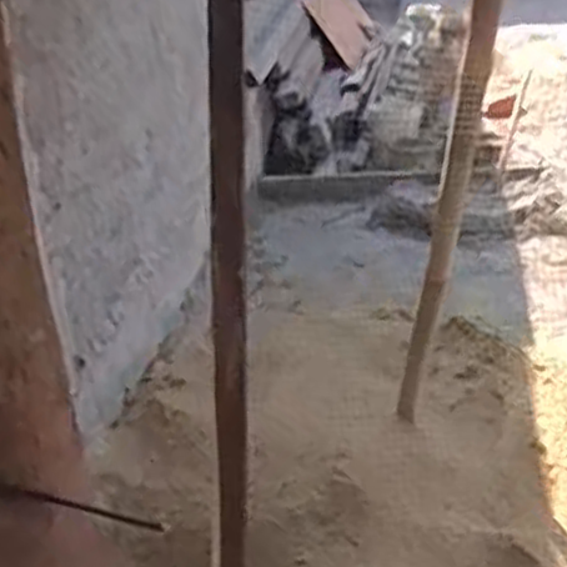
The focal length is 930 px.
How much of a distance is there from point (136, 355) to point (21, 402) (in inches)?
67.99

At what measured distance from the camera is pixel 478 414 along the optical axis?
2.46m

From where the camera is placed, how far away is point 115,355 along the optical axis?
2.66 meters

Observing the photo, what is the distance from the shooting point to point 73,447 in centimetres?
117.7

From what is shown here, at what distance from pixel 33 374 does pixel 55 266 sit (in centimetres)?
127.3

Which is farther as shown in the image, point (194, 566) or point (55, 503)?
point (194, 566)

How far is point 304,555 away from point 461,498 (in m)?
0.41

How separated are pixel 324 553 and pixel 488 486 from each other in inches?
19.23

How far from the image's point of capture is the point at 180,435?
8.056 ft

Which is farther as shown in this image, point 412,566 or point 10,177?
point 412,566

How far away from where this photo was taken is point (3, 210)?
1071 mm

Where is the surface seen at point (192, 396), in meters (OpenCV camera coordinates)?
(-0.260, 0.328, 2.682)

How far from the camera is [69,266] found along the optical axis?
2.44 metres

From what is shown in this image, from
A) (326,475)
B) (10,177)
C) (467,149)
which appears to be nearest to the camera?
(10,177)

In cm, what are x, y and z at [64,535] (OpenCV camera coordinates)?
(-27.9, 32.1, 118.4)

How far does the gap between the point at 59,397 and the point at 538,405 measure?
5.077 feet

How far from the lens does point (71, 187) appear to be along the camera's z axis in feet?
8.39

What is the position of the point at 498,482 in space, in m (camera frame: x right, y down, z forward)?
(0.509, 0.471, 2.126)

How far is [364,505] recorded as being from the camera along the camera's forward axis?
188.7 centimetres

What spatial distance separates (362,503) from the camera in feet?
6.19

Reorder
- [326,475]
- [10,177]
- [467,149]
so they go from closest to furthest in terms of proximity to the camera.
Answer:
1. [10,177]
2. [467,149]
3. [326,475]

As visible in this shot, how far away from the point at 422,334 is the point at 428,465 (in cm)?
30.8
